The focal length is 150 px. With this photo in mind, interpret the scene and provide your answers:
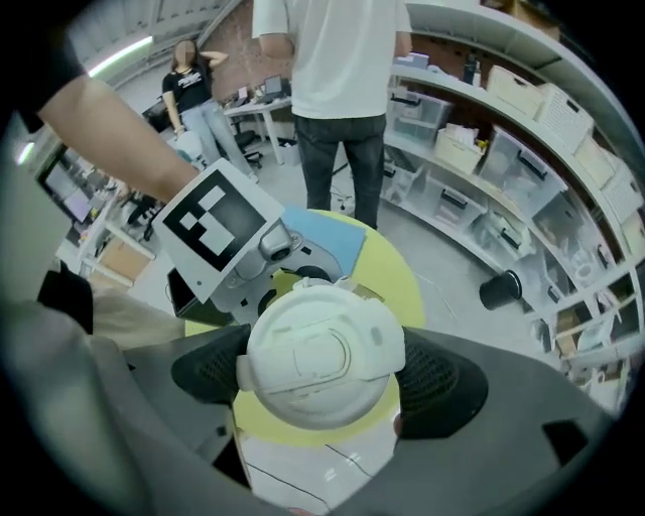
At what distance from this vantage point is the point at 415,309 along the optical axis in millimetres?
253

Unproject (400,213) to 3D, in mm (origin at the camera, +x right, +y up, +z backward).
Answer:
(669, 346, -1198)

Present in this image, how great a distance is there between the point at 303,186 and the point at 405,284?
5.014 feet

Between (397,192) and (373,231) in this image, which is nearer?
(373,231)

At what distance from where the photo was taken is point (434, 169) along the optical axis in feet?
2.505

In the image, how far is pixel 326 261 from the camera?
162 millimetres

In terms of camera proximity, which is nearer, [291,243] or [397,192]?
[291,243]

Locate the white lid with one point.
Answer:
[323, 353]

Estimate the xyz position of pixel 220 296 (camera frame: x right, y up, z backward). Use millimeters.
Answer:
(-97, -41, -127)

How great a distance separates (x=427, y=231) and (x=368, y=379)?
4.429ft

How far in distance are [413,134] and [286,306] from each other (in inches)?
46.69

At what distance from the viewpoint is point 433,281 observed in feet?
2.988

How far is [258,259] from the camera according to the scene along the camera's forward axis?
134 mm

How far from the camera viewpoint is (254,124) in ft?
7.000

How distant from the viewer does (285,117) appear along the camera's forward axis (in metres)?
1.745

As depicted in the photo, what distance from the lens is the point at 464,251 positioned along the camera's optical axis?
971mm

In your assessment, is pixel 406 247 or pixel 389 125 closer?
pixel 389 125

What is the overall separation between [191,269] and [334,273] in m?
0.136
